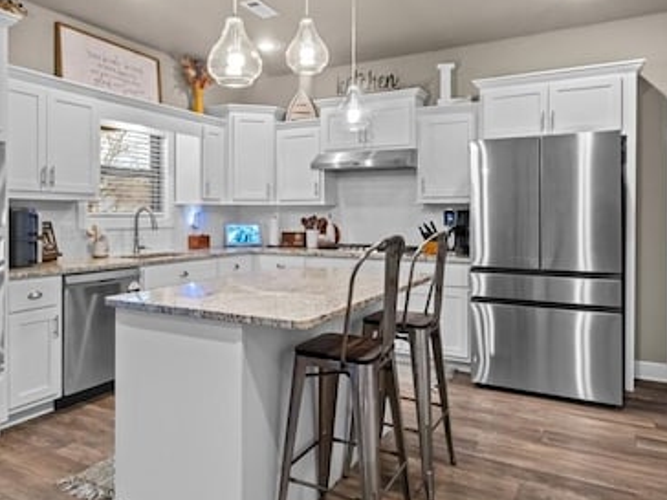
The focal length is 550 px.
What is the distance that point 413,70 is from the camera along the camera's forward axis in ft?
16.9

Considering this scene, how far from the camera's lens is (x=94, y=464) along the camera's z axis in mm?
2705

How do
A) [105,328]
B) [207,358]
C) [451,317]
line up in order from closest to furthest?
[207,358]
[105,328]
[451,317]

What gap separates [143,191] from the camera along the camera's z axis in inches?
184

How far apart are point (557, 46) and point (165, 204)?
11.8 ft

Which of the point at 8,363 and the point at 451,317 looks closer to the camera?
the point at 8,363

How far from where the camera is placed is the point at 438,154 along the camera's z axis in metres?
4.72

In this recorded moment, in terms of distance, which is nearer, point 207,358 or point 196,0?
point 207,358

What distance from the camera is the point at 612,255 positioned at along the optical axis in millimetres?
3730

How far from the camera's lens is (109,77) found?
4.30 metres

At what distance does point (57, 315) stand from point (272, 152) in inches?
106

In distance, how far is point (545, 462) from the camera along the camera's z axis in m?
2.94

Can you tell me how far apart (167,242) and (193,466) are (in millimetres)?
3242

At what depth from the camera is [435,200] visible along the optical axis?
478 cm

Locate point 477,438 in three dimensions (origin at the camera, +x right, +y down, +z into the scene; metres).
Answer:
(0.79, 1.05, 3.21)

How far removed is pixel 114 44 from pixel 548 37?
359 cm

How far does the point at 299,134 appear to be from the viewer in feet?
17.2

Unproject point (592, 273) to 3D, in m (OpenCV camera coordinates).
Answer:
(1.70, 0.15, 3.79)

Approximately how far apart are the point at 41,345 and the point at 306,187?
9.19ft

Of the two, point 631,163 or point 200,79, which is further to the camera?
point 200,79

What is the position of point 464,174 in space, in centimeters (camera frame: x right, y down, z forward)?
(108, -64, 465)

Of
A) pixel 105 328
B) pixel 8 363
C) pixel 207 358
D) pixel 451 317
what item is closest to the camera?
pixel 207 358

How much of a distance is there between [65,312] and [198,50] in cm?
271
